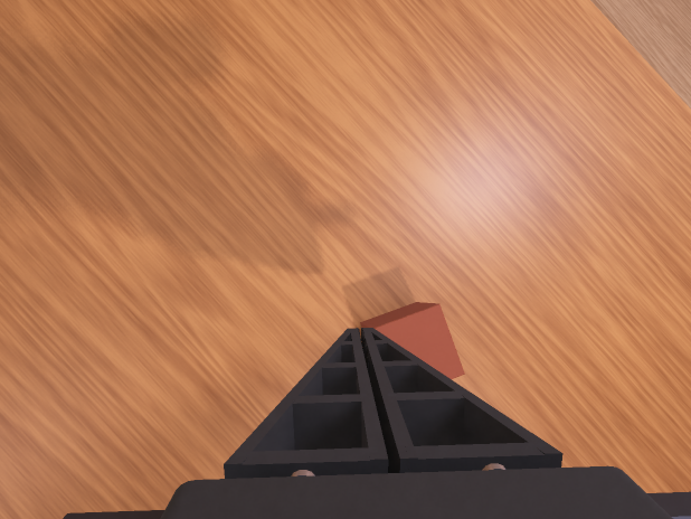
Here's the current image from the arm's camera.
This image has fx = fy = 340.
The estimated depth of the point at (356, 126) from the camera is 23.5 cm.
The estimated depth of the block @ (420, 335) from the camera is 18.6 cm.
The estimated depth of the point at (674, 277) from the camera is 25.4 cm.
